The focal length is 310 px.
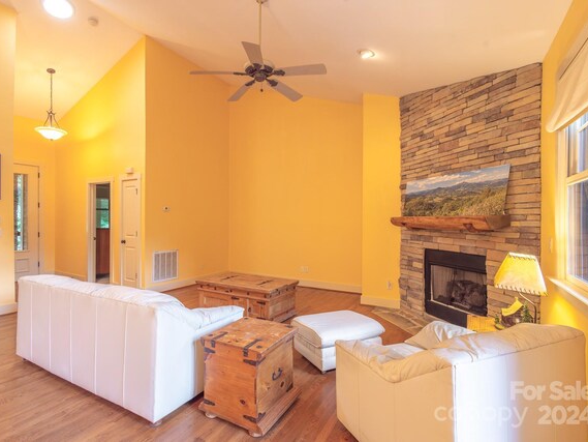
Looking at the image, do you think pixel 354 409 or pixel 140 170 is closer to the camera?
pixel 354 409

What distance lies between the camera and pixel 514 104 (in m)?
3.05

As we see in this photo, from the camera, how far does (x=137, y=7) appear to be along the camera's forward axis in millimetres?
4072

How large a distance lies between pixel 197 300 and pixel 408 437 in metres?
4.06

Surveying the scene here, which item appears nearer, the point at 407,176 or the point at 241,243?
the point at 407,176

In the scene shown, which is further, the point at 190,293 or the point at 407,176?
the point at 190,293

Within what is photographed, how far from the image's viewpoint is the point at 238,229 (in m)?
6.77

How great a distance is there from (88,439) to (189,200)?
14.7 ft

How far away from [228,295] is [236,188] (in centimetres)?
329

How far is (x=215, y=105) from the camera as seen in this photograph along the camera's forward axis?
638 centimetres

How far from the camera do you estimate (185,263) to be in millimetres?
5807

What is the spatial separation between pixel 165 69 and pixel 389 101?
3.79 m

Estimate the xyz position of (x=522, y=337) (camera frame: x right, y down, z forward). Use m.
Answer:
(1.01, 0.52, 1.40)

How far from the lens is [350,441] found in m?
1.87

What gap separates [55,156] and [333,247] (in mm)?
6285

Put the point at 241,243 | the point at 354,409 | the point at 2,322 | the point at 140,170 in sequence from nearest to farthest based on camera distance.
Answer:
the point at 354,409
the point at 2,322
the point at 140,170
the point at 241,243

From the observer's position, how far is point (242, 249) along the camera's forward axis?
6.72 meters

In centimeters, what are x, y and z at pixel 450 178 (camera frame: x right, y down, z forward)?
(184, -50, 370)

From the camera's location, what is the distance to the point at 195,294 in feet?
17.1

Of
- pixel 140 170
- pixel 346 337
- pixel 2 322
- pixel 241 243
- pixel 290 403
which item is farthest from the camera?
pixel 241 243

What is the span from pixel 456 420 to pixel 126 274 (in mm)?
5568

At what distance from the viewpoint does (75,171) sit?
20.4 feet

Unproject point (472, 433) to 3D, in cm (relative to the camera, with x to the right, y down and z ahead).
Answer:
(69, 82, 121)
